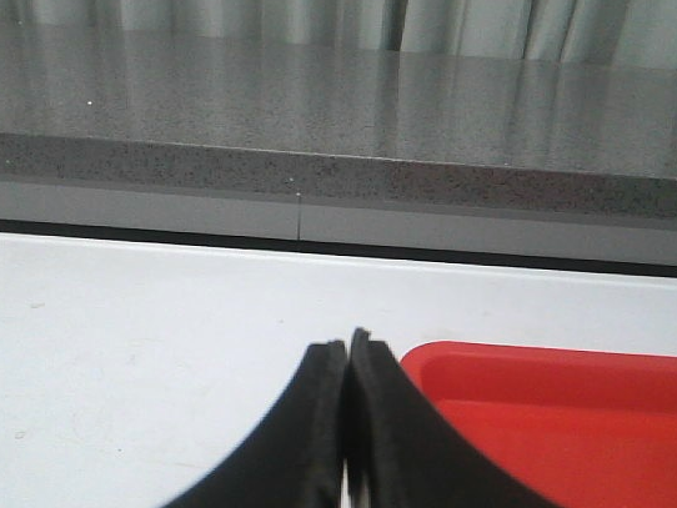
### Does the spot at pixel <526, 378> lie beyond 21 centimetres of the camera? (yes/no)
Yes

### Checking: how far is the spot at pixel <172, 327> from my camera right now, in cm?
45.4 centimetres

### Tell me the distance between the spot at pixel <555, 391> and the spot at pixel <556, 407>. Give it in cm.
1.1 centimetres

### Out of the spot at pixel <49, 461> and the spot at pixel <461, 311>, which one is the farther away?
The spot at pixel <461, 311>

### Give me the direct distance from the spot at pixel <49, 461> to the spot at pixel <526, 378>. Give it in cm.
28.3 centimetres

### I want the one farther from the camera, the spot at pixel <189, 316> or the spot at pixel <556, 407>.
The spot at pixel <189, 316>

### What's the distance from my viewpoint to the spot at pixel <555, 391>, in cm?
39.3 centimetres

